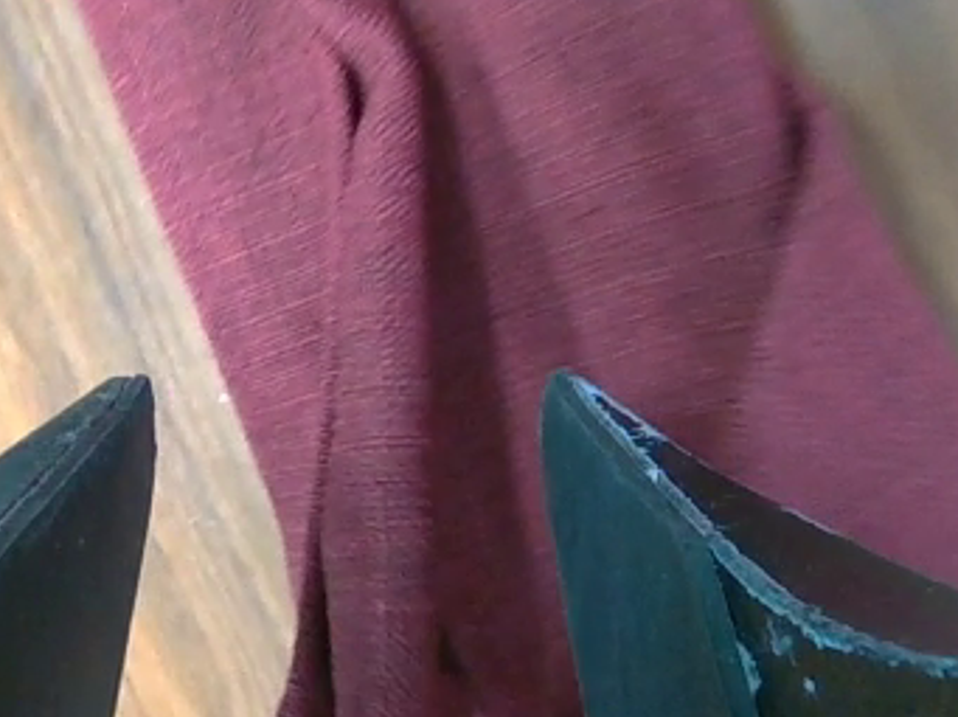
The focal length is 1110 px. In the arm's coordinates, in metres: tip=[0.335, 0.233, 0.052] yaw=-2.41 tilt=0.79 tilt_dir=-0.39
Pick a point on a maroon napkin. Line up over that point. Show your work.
Maroon napkin: at (473, 136)
Going straight down, the gripper lands at: (343, 400)
Offset right in the picture ≈ 0.009 m
Offset up in the picture ≈ 0.034 m
Picture right, in the arm's axes = (cos(yaw), sin(yaw)) = (cos(-2.41), sin(-2.41)) = (-0.744, -0.668)
Picture up, in the arm's axes = (-sin(yaw), cos(yaw)) = (0.668, -0.744)
Move = offset right × picture right + offset up × picture up = 0.009 × (-0.744, -0.668) + 0.034 × (0.668, -0.744) = (0.016, -0.031) m
Goal = tip + move = (0.335, 0.233) + (0.016, -0.031) = (0.351, 0.202) m
Length of the move = √(0.016² + (-0.031)²) = 0.035 m
Lined up already (within 0.02 m)? 0.035 ≥ 0.02, so no
